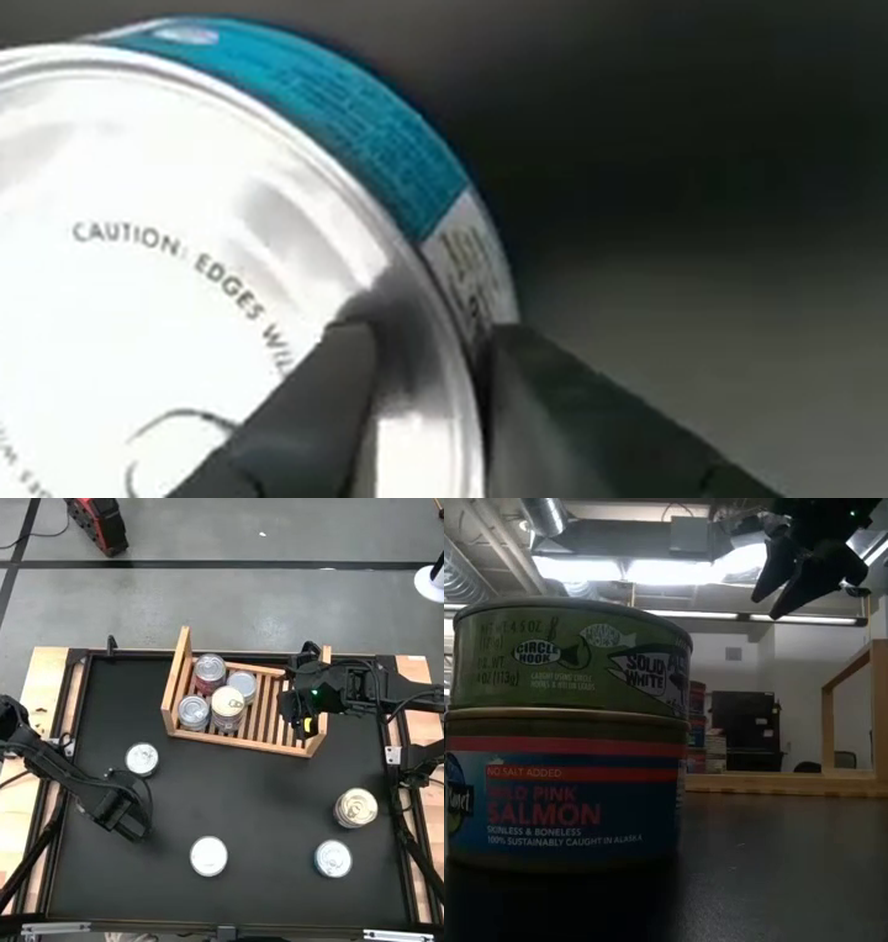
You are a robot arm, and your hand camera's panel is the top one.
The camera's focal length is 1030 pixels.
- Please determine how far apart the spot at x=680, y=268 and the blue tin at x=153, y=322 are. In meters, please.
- 0.063m
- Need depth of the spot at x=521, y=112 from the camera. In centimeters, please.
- 12.7cm
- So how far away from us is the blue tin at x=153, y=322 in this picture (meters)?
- 0.114m
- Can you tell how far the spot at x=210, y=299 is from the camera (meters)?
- 0.111m
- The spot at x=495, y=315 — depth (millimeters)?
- 123mm
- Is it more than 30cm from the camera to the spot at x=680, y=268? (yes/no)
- No
